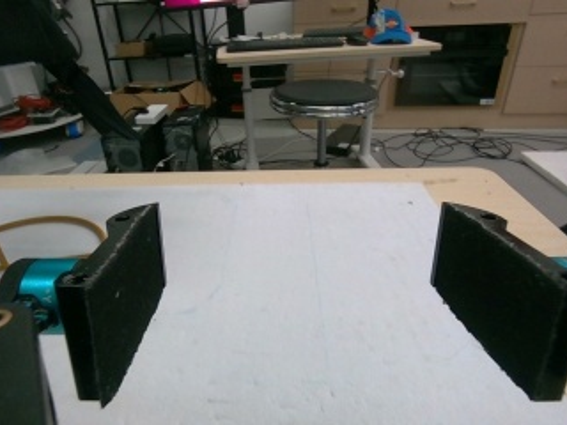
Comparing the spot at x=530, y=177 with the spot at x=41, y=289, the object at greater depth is the spot at x=530, y=177.
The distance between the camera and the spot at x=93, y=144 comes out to 255.4 cm.
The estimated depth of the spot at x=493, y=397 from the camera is 20.6 cm.
